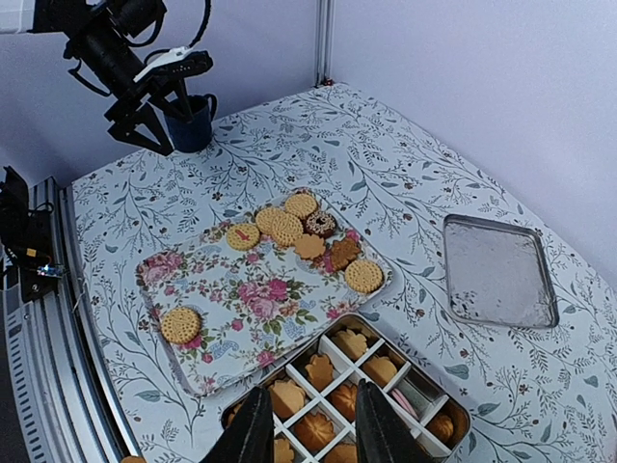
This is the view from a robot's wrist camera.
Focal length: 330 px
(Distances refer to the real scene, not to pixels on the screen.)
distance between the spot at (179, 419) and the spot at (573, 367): 50.8 centimeters
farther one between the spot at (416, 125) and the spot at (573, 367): the spot at (416, 125)
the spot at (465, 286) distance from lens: 41.2 centimeters
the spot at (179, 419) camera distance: 29.9 centimeters
